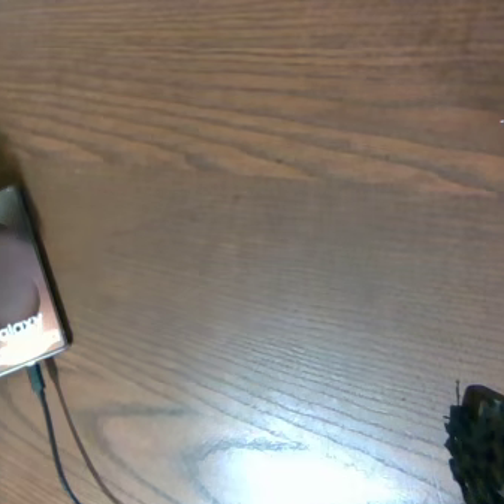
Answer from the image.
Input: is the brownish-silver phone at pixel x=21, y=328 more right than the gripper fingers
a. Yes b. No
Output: b
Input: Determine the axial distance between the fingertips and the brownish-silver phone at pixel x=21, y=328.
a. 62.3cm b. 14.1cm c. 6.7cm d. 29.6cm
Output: d
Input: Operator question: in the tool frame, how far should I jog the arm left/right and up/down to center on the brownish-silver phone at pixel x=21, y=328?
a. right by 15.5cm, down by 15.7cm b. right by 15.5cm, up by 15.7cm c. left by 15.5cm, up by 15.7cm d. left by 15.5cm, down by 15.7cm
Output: d
